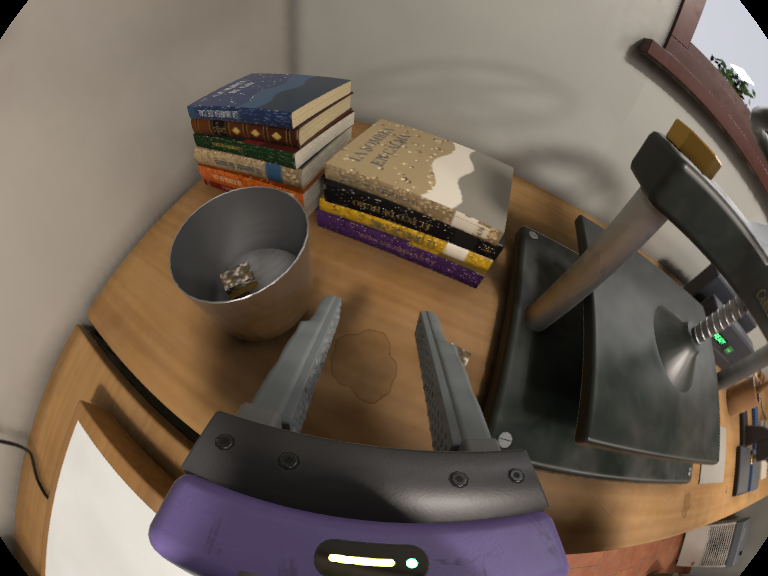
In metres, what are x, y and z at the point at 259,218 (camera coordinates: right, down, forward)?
(-0.141, -0.079, 0.284)

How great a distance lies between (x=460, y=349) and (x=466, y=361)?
0.045ft

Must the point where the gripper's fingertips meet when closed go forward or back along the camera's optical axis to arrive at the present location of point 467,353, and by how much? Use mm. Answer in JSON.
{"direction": "forward", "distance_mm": 95}

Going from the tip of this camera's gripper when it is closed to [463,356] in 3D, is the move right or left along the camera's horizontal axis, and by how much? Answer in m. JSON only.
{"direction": "right", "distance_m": 0.082}

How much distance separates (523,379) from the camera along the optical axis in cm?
24.3

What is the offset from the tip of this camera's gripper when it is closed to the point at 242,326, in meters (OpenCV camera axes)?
(-0.125, 0.018, 0.058)

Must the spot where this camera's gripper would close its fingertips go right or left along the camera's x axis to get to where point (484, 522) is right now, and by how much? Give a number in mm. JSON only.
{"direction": "right", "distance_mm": 23}

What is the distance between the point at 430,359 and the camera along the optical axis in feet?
0.39

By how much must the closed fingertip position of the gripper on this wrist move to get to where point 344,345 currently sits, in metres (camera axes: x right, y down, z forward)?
(-0.037, 0.041, 0.107)

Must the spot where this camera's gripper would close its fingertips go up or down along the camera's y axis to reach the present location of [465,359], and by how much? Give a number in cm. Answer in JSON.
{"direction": "down", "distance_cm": 5.4}

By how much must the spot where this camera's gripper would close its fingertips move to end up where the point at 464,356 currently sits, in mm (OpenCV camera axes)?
(83, 51, 93)

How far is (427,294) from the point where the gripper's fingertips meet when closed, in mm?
160

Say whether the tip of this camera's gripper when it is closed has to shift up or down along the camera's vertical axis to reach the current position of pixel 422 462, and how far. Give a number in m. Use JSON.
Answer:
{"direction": "down", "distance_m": 0.022}

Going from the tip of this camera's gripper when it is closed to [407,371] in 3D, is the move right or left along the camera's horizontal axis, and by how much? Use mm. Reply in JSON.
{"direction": "right", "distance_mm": 27}

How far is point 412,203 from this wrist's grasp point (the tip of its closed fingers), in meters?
0.15

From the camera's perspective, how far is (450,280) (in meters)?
0.33

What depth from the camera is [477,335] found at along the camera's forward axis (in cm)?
29.7

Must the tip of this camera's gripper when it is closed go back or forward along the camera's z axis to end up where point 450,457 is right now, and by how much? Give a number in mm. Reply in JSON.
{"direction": "back", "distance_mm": 112}
